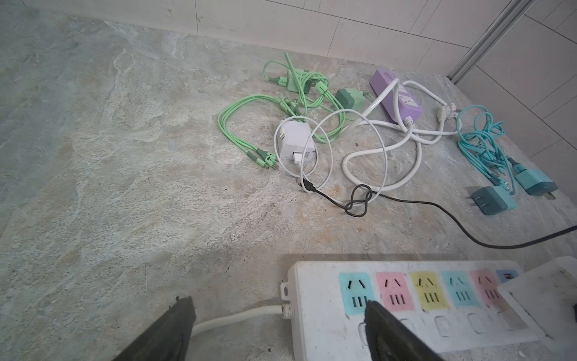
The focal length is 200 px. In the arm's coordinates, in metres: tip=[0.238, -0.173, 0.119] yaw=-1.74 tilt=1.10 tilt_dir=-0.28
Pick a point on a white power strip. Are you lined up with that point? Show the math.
White power strip: at (443, 298)
Spot straight below the gripper: (249, 328)
Gap right in the picture: about 0.198 m
Gap up in the picture: about 0.023 m
Picture right, in the arm's axes = (cos(yaw), sin(yaw)) = (cos(-1.74), sin(-1.74)) = (-0.168, -0.986)
Picture up, in the arm's axes = (-sin(yaw), cos(yaw)) = (0.986, -0.168)
Move = gap right * picture right + gap up * picture up = 0.198 * (-0.168, -0.986) + 0.023 * (0.986, -0.168) = (-0.011, -0.199) m
New position = tip + move = (0.238, -0.173) + (-0.011, -0.199) = (0.227, -0.372) m
Length of the move = sqrt((-0.011)^2 + (-0.199)^2) = 0.199 m
Lined up (within 0.02 m)? 0.199 >= 0.02, so no
